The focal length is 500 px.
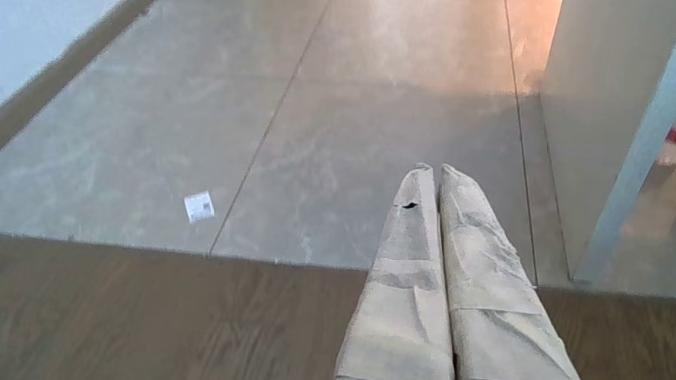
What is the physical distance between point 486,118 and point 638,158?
24.18 inches

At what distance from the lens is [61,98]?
141.7cm

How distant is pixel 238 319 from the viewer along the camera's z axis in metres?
0.873

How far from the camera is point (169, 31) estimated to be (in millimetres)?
1676

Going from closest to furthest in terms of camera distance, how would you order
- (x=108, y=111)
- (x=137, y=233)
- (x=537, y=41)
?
(x=137, y=233), (x=108, y=111), (x=537, y=41)

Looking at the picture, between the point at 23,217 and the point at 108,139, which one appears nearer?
the point at 23,217

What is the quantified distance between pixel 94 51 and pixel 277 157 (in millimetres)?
770

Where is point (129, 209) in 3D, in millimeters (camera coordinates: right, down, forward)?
(-437, 43, 1088)

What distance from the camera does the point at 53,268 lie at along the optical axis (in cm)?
98.6

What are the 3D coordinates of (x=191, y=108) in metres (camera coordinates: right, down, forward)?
(-0.381, -0.215, 1.352)

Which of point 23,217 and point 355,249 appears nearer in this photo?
point 355,249

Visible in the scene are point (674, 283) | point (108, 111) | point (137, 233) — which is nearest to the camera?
point (674, 283)

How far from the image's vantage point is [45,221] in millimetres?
1078

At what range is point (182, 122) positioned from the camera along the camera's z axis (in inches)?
51.49

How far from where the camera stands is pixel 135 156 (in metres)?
1.215

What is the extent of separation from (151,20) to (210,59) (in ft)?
1.216

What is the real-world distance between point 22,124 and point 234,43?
0.618 meters

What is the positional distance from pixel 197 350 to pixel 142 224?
335 millimetres

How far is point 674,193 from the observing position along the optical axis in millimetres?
1010

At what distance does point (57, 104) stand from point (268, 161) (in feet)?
2.124

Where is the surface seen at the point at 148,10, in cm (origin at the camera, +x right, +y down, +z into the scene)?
(-64.8, -61.8, 179.3)

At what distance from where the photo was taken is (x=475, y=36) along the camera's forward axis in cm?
156.1
